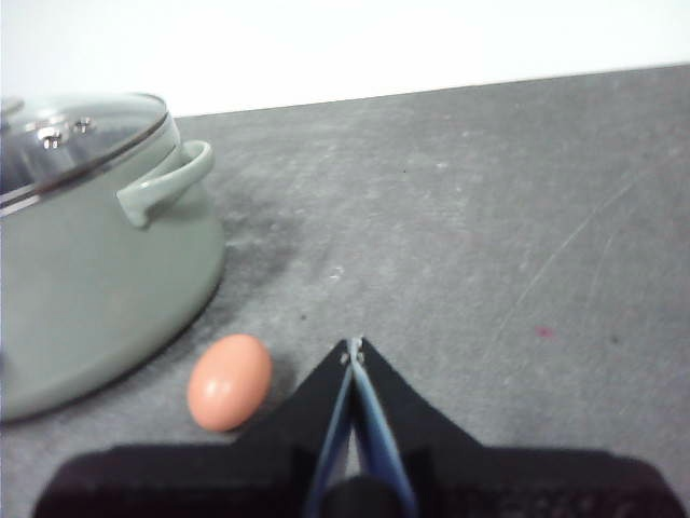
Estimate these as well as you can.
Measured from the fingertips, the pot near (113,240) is 207mm away.
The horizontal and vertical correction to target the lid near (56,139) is 241mm left and 18mm up.
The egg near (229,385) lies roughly 153mm from the fingertips.
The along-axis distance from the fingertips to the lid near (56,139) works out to 291mm.
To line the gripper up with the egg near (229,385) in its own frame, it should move 67mm left and 88mm down.
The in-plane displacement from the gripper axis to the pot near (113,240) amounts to 139mm left and 21mm down.
